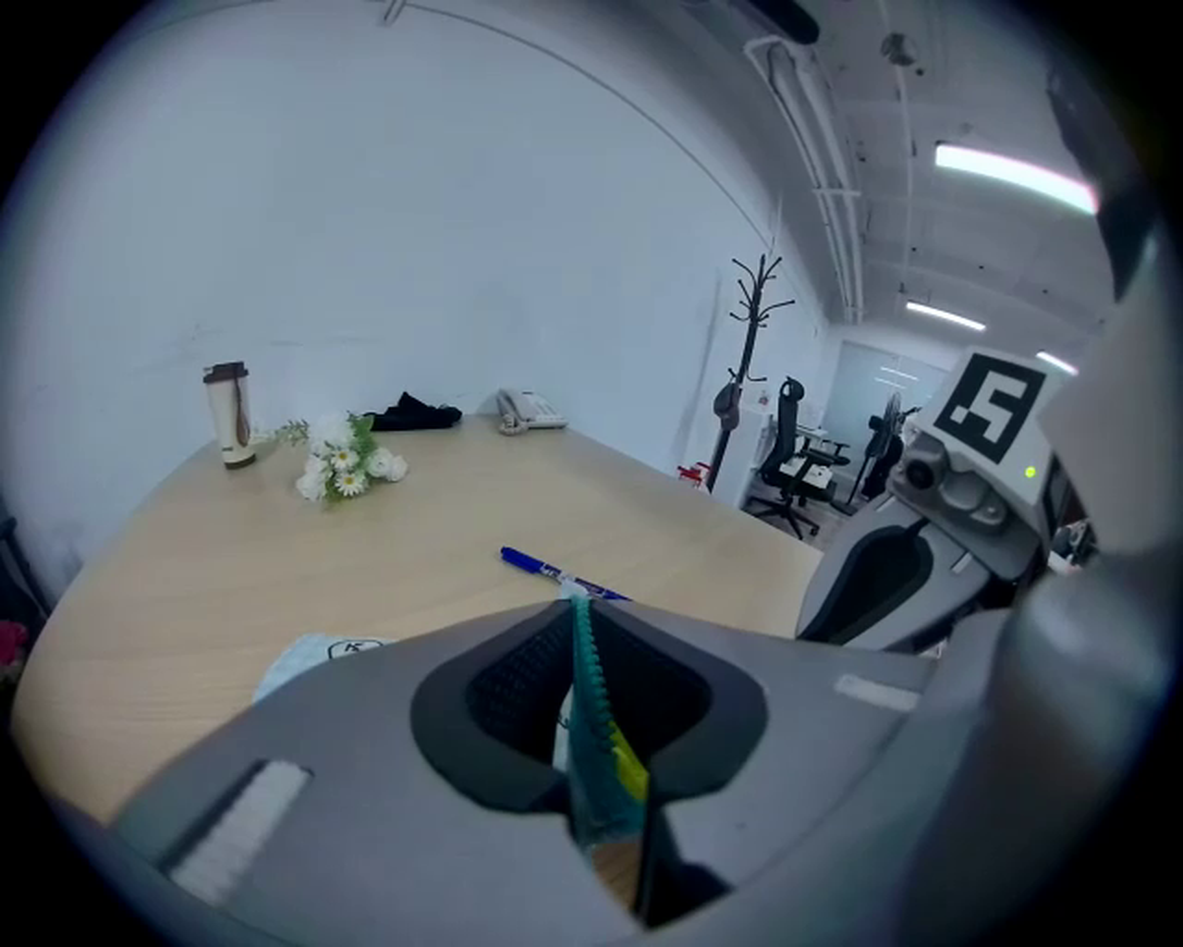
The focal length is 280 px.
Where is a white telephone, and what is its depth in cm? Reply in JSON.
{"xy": [524, 409], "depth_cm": 75.3}
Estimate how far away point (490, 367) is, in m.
0.813
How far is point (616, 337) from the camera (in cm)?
109.1
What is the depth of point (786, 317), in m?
2.143
